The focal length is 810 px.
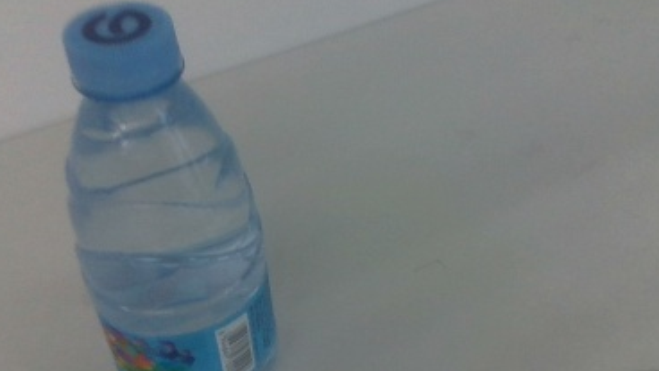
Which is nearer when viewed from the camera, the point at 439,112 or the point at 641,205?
the point at 641,205

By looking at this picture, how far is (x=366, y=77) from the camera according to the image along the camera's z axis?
55.9 centimetres

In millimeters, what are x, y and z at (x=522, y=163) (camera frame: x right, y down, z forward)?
(112, -12, 472)

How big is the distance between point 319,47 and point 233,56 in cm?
6.7

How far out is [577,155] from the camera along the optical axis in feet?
1.56

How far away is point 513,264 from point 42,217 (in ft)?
0.84

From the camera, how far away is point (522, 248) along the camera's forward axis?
1.353 feet

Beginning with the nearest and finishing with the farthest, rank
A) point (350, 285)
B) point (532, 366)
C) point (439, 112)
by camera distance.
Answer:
1. point (532, 366)
2. point (350, 285)
3. point (439, 112)

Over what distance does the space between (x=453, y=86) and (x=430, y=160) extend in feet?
0.28

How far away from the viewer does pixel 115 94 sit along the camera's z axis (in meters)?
0.23

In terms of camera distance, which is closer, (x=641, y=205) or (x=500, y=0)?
(x=641, y=205)

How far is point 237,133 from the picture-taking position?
513 millimetres

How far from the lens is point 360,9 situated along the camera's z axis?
1.863 feet

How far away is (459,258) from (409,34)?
0.798 feet

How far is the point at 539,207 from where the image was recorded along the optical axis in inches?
17.29

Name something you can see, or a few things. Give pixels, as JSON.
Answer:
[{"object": "water bottle", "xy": [165, 251]}]

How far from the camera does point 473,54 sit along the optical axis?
0.58m

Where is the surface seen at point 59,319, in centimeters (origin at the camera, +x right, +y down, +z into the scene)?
(-12.9, 6.4, 39.0)
